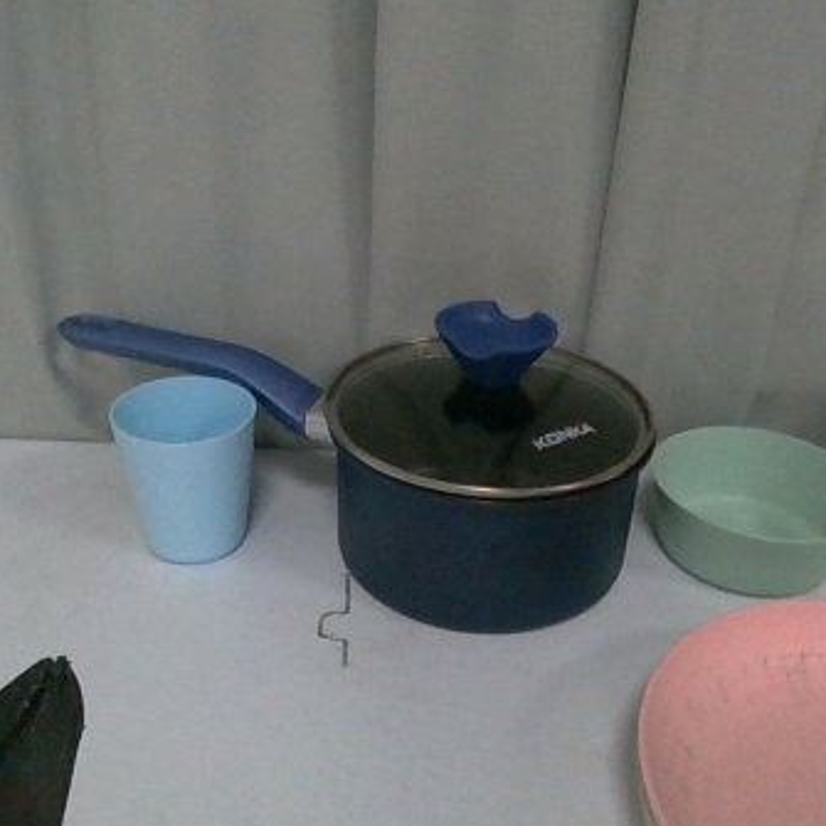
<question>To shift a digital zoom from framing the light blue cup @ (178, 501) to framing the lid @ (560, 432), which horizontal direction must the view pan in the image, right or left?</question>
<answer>Right</answer>
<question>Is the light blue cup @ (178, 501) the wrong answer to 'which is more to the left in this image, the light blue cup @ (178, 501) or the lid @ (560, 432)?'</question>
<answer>No</answer>
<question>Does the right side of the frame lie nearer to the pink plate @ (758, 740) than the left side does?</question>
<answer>Yes</answer>
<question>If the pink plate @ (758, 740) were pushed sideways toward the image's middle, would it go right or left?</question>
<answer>Left</answer>
